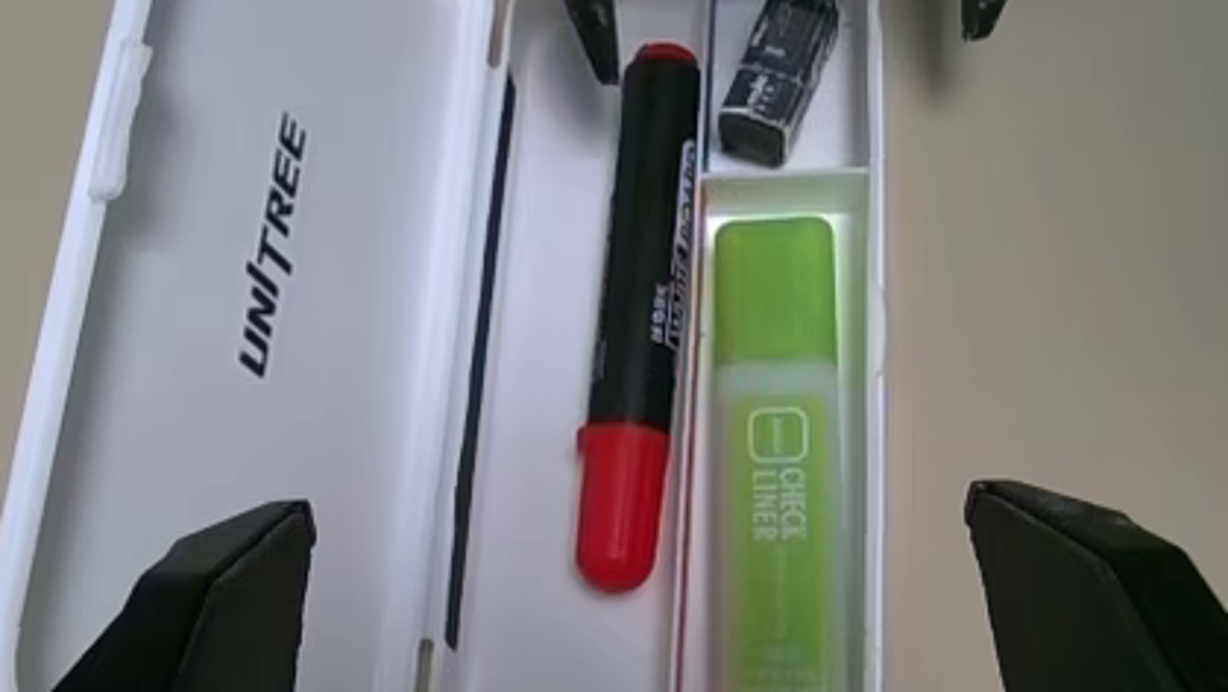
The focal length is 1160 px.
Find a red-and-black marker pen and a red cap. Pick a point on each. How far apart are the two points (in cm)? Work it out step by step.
Red-and-black marker pen: pixel (655, 180), depth ≈ 25.3 cm
Red cap: pixel (622, 455), depth ≈ 23.4 cm
Gap across the image ≈ 6.2 cm
Depth gap = 25.3 − 23.4 = 1.9 cm
Distance = √(gap across the image² + depth gap²) = √(6.2² + 1.9²) = 6.5 cm
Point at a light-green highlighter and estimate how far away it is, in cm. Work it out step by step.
Pixel: (778, 670)
Opposite edges: (717, 487), (840, 486)
Apparent size = √((840 − 717)² + (487 − 486)²) = 123 px
Physical size ≈ 2.4 cm
Distance = focal length × physical size ÷ apparent size = 1160 × 2.4 ÷ 123 = 22.6 cm
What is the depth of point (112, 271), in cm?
18.6
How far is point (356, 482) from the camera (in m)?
0.238
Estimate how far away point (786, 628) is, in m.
0.225
